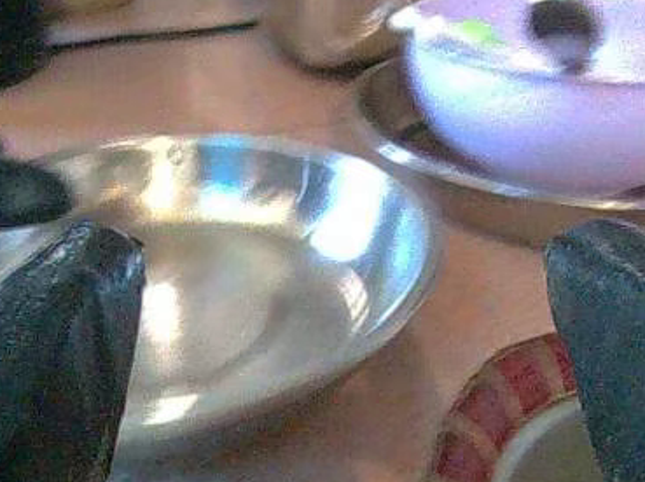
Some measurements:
Question: hey which is further back, the plate located at (245, 250) or pixel (170, 447)
Answer: plate located at (245, 250)

Question: Depth of pixel (553, 414) from the viewer, in m?
Answer: 0.204

Question: How far from the camera would you say pixel (469, 32) is, in m?
Answer: 0.317

Question: Between the plate located at (245, 250) and pixel (464, 215), what's the distance, in m?
Answer: 0.080

Question: I'm wondering how far pixel (469, 32) is from pixel (504, 28). Report lengths in m.
Answer: 0.019

Question: Which is nearer in depth, pixel (619, 103) or pixel (504, 28)?
Answer: pixel (619, 103)

Question: Compute the depth of pixel (296, 271) in camera coordinates. Report lengths in m.
Answer: 0.229

Question: How far is pixel (170, 447) from pixel (296, 271), in m?
Answer: 0.084

